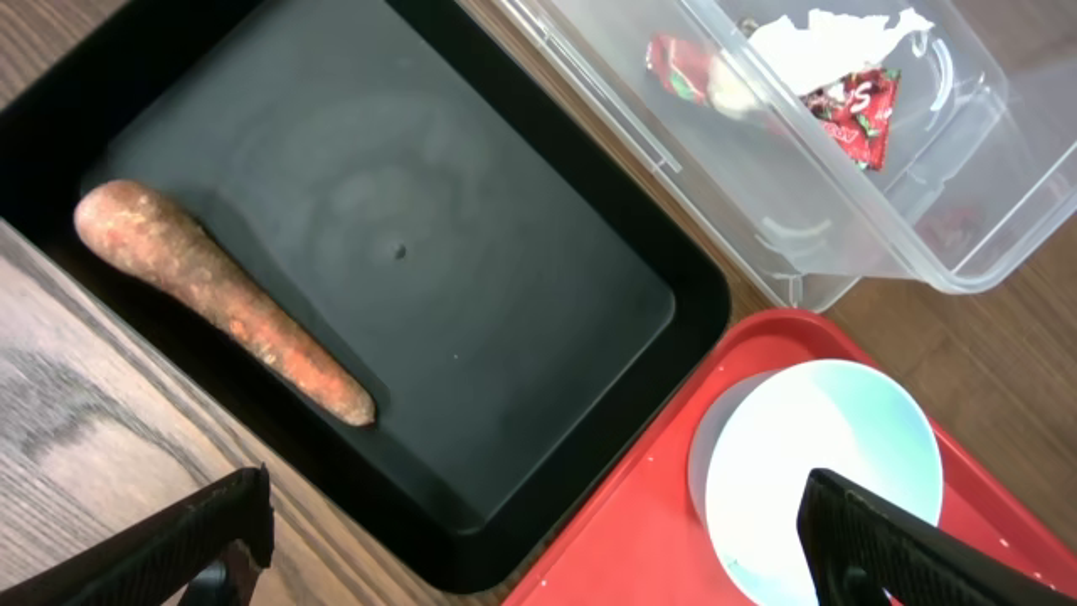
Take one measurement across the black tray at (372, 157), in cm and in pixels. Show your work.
Actual span ≈ 18.6 cm
Opposite edges: (215, 394), (505, 57)
Span in the image = √((505 - 215)² + (394 - 57)²) = 445 px
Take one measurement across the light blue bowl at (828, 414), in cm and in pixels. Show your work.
Actual span ≈ 11.6 cm
Opposite edges: (710, 537), (915, 402)
Span in the image = √((915 - 710)² + (537 - 402)²) = 245 px
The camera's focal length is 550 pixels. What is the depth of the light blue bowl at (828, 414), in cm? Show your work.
Depth = focal length · actual span / span in the image = 550 · 11.6 / 245 = 26.0 cm
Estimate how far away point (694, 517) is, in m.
0.285
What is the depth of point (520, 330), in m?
0.271
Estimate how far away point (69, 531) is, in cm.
24.6
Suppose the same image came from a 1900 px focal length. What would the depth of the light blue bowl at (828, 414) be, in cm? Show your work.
Depth = focal length · actual span / span in the image = 1900 · 11.6 / 245 = 90.0 cm
